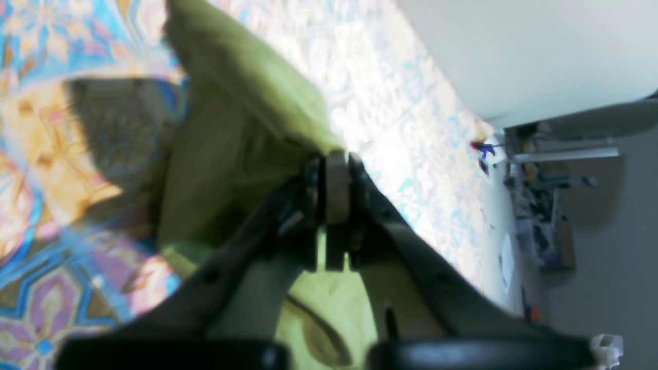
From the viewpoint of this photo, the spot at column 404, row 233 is 79 millimetres away.
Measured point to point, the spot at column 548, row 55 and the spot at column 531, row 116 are 261 millimetres apart.
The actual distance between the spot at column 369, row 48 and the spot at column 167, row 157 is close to 384 millimetres.
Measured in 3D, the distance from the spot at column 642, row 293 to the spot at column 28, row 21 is 2370 millimetres.
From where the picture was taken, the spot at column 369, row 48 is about 471 millimetres away.
